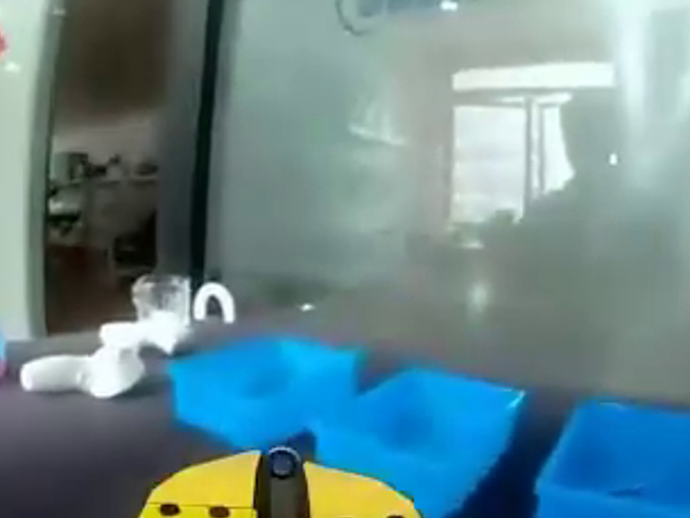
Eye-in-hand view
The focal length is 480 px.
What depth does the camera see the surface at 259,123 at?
81.3 centimeters.
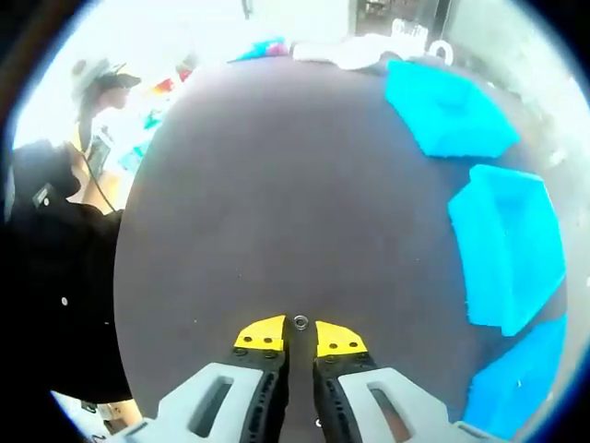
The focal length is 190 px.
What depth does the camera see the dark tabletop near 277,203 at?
14.8 centimeters.
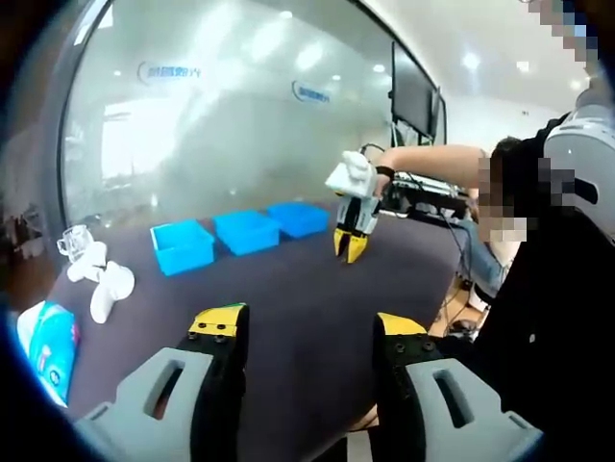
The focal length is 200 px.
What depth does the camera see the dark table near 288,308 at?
26.0 centimeters.
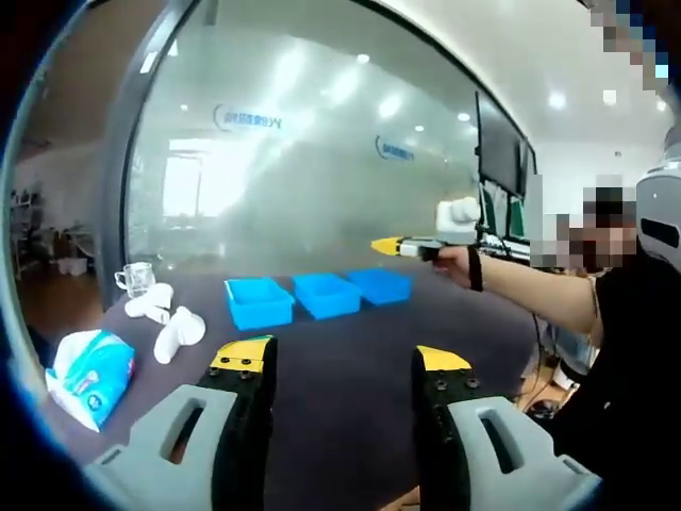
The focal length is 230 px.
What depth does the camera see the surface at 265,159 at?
66.1 centimeters.
